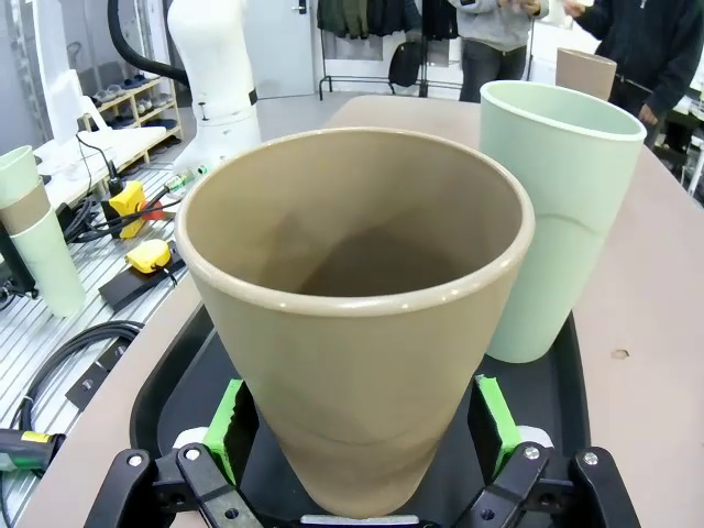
[request] Camera-wise, pixel 256,15 or pixel 327,450, which is closer?
[reply] Pixel 327,450
[request] Looking at this photo, is pixel 418,14 farther from the camera than pixel 473,48?
[reply] Yes
[request] the depth at pixel 312,354?
[reply] 7.2 centimetres
[request] How far apart, point to point, are pixel 312,354 and pixel 256,15?
[reply] 433.2 centimetres
[request] Tell me how far into the scene pixel 459,371 sits, measured from the camera.
[reply] 8.7 centimetres
[request] How much distance separates the camera from pixel 593,461?
[reply] 7.9 centimetres
[request] Length of the straight line joining pixel 418,14 and pixel 473,48?
[reply] 191.7 centimetres
